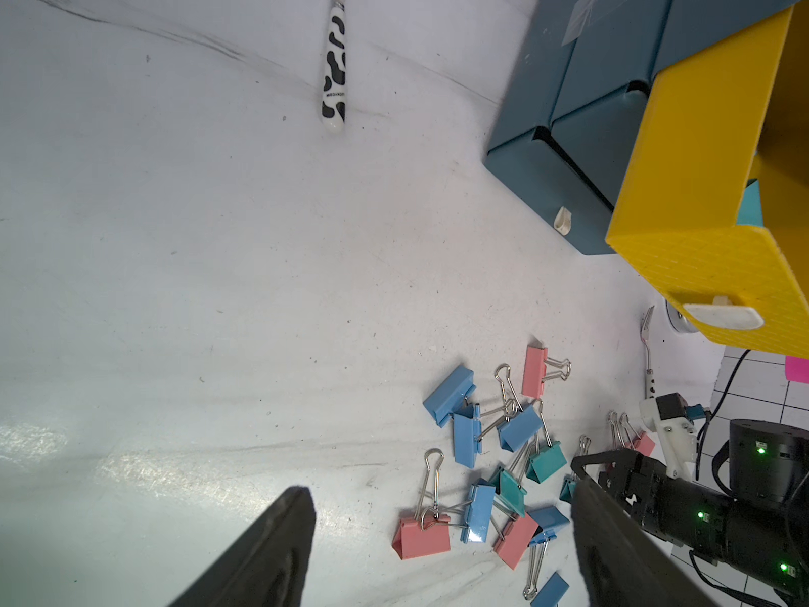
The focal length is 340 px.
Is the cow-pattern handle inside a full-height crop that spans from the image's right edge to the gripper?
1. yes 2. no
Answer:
2.
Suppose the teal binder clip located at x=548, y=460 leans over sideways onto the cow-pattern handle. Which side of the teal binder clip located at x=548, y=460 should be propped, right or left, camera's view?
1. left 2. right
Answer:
1.
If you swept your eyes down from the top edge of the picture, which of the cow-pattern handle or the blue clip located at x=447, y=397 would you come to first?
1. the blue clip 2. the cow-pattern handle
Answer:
2.
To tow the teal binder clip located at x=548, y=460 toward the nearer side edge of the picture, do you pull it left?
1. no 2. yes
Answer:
1.
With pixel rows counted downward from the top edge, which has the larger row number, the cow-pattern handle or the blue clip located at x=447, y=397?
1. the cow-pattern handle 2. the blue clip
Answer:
2.
